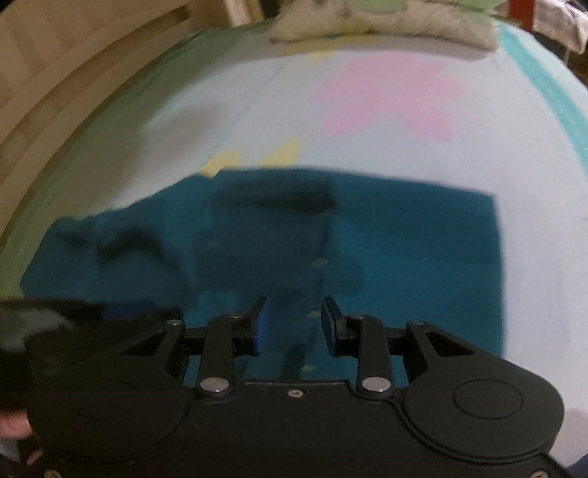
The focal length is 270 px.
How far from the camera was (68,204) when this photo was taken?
0.444 meters

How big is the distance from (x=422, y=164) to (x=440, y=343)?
0.915 ft

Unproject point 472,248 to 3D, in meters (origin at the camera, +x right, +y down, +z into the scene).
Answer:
(0.161, -0.001, 0.216)

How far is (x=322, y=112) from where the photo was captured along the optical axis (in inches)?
15.82

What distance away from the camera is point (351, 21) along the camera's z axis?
43.5 cm

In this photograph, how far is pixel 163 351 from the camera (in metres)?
0.069

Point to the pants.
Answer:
[405, 239]

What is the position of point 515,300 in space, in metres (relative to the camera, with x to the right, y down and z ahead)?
(0.198, 0.047, 0.188)

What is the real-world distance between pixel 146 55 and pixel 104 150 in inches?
17.81

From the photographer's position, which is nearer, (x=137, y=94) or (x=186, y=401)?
(x=186, y=401)

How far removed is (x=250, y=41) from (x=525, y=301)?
992 millimetres

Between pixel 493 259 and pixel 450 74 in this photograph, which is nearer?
pixel 493 259

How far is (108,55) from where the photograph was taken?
21.00 inches

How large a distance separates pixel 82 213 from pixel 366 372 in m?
0.568

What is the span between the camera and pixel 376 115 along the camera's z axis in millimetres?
369

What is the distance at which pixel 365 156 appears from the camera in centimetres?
33.0

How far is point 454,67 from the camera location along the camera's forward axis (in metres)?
0.406

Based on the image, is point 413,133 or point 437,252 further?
point 413,133
